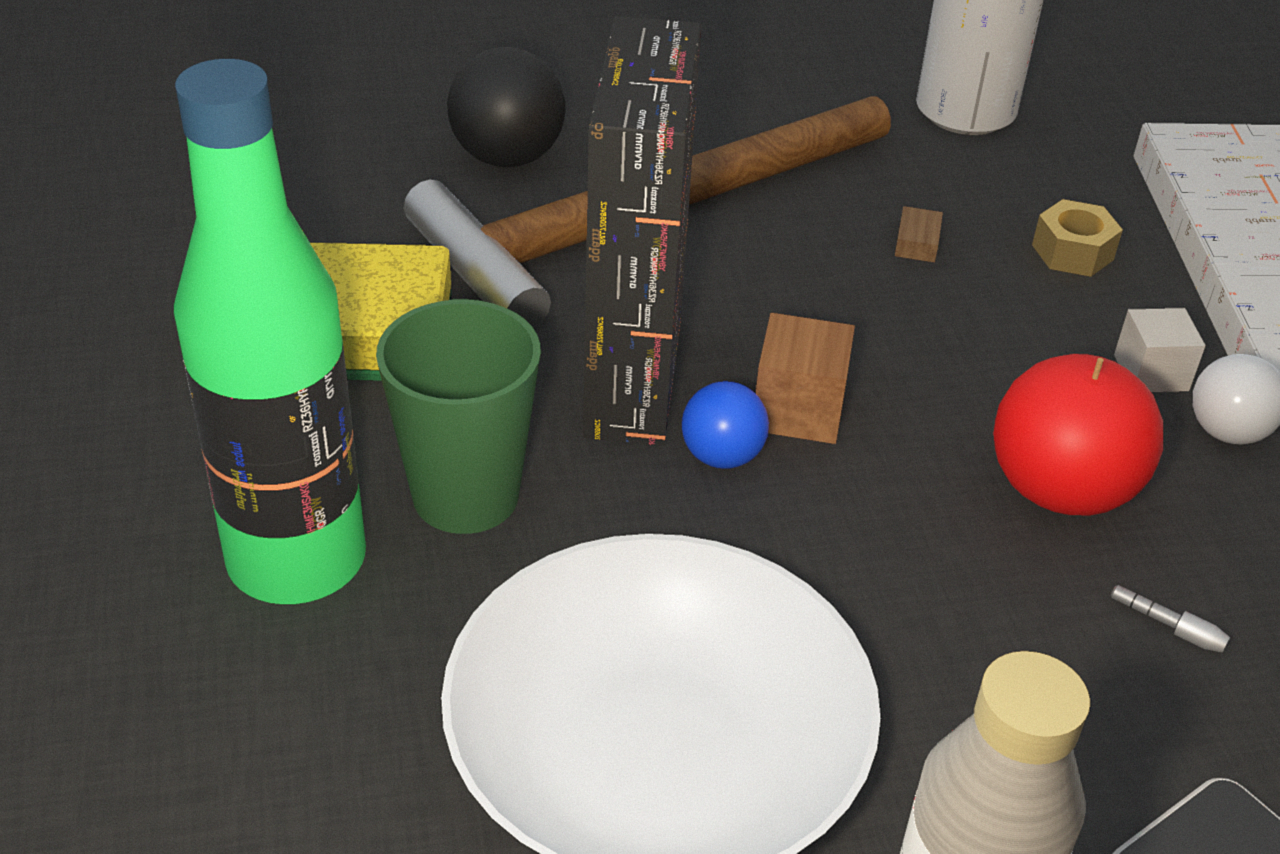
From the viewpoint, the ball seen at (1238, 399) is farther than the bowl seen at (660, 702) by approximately 10.4 centimetres.
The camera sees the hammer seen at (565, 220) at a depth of 84.2 centimetres.
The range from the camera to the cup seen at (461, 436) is 65.2 centimetres.
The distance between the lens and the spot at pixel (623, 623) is 65.4 centimetres.
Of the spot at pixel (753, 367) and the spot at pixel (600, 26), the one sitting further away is the spot at pixel (600, 26).
